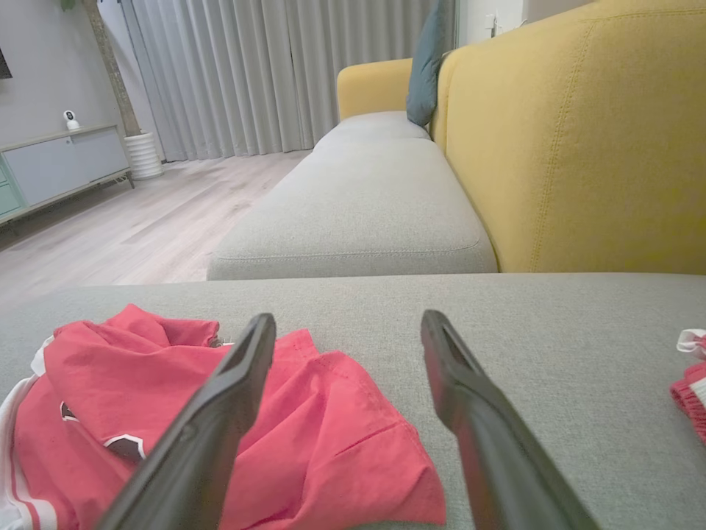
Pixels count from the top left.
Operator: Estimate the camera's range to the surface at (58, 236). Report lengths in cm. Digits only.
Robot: 203.2
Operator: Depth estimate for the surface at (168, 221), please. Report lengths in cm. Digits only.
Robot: 206.7
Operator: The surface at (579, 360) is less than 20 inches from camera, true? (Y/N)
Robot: Y
